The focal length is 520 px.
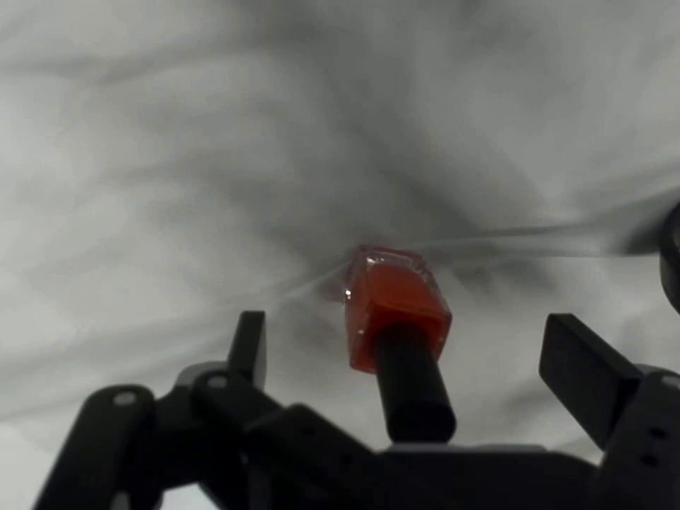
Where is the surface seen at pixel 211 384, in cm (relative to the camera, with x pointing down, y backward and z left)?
(2.8, -11.1, 2.8)

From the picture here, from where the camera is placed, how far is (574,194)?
19.2cm

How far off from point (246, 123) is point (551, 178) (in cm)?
11.0

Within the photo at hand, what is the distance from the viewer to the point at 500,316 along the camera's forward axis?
207 mm

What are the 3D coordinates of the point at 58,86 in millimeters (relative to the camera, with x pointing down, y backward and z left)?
(-58, -173, 96)

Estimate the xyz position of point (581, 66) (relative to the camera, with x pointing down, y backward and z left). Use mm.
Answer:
(-62, -178, -79)

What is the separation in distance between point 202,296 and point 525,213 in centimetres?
12.5

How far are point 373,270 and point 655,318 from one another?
0.114 m

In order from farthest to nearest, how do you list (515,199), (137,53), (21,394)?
(21,394), (515,199), (137,53)

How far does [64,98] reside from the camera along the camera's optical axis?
0.571 ft

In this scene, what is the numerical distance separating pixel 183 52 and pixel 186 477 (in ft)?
0.432

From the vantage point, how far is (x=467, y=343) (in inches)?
8.28

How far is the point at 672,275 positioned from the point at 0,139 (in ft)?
0.744

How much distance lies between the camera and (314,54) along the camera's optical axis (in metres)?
0.173

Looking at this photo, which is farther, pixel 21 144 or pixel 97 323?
pixel 97 323

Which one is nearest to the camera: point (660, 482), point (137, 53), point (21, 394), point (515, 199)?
point (660, 482)

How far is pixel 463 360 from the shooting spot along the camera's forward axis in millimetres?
213

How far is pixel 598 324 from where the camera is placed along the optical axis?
0.682ft

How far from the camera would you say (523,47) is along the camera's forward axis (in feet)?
0.574

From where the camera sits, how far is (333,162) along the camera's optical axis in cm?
18.6

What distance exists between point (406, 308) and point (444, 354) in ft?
0.197

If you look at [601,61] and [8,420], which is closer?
[601,61]

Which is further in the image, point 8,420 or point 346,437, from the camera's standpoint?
point 8,420
